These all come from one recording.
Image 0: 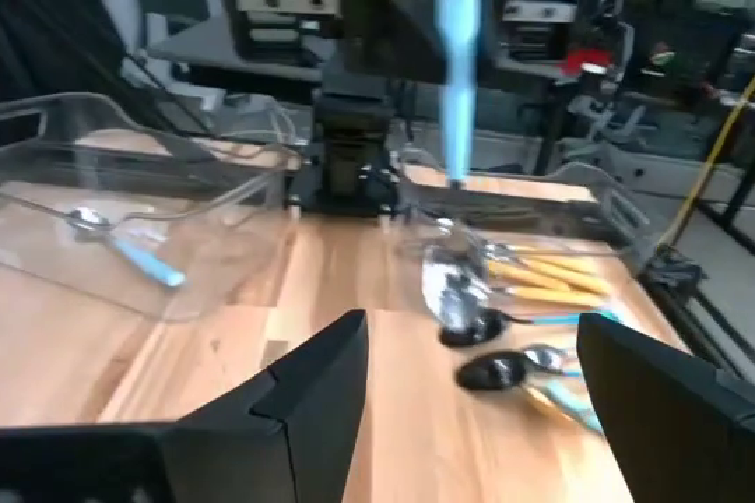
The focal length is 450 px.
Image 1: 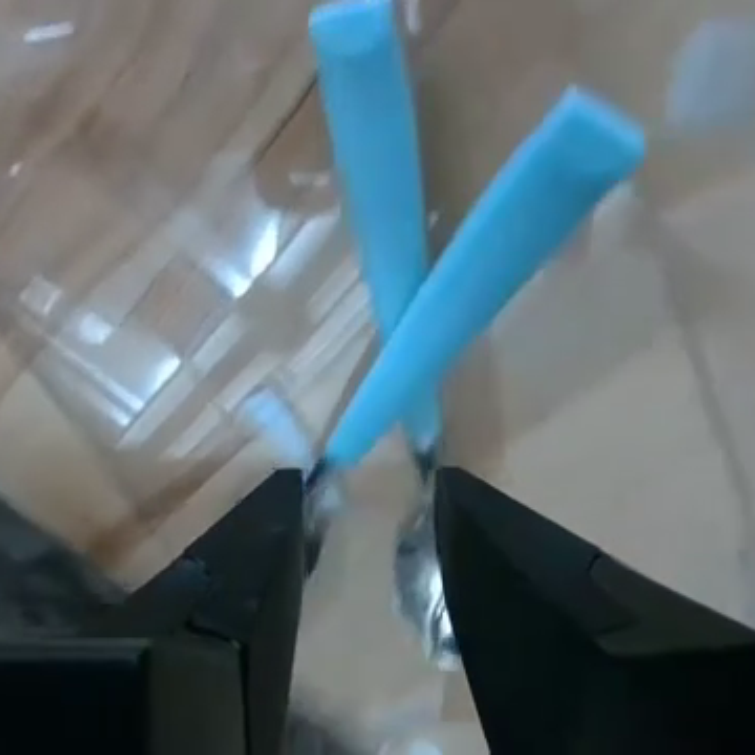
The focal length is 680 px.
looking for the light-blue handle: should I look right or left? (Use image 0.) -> left
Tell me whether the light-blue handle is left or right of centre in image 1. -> right
